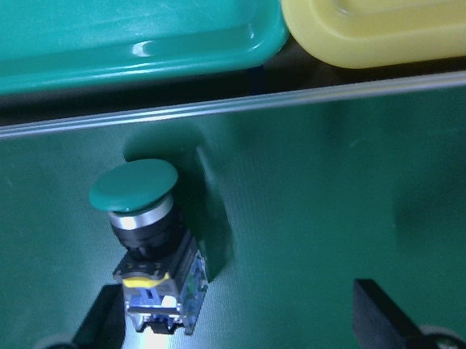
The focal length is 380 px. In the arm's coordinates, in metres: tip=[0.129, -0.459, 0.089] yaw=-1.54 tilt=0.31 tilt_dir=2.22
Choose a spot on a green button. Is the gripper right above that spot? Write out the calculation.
Green button: pixel (128, 189)
Spot straight below the gripper: (245, 260)
Error right in the image ≈ -0.048 m
Error up in the image ≈ 0.042 m
Image right, in the arm's axes = (cos(yaw), sin(yaw)) = (cos(-1.54), sin(-1.54)) = (0.031, -1.000)
Image up, in the arm's axes = (-sin(yaw), cos(yaw)) = (1.000, 0.031)
Move = error right × image right + error up × image up = -0.048 × (0.031, -1.000) + 0.042 × (1.000, 0.031) = (0.041, 0.049) m
Goal = tip + move = (0.129, -0.459) + (0.041, 0.049) = (0.170, -0.410) m
Length of the move = √(0.041² + 0.049²) = 0.064 m
Lined up (within 0.02 m)? 0.064 ≥ 0.02, so no
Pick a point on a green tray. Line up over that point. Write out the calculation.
Green tray: pixel (34, 25)
Spot straight below the gripper: (245, 260)
Error right in the image ≈ -0.149 m
Error up in the image ≈ 0.115 m
Image right, in the arm's axes = (cos(yaw), sin(yaw)) = (cos(-1.54), sin(-1.54)) = (0.031, -1.000)
Image up, in the arm's axes = (-sin(yaw), cos(yaw)) = (1.000, 0.031)
Move = error right × image right + error up × image up = -0.149 × (0.031, -1.000) + 0.115 × (1.000, 0.031) = (0.110, 0.153) m
Goal = tip + move = (0.129, -0.459) + (0.110, 0.153) = (0.239, -0.306) m
Length of the move = √(0.110² + 0.153²) = 0.188 m
Lined up already (within 0.02 m)? 0.188 ≥ 0.02, so no
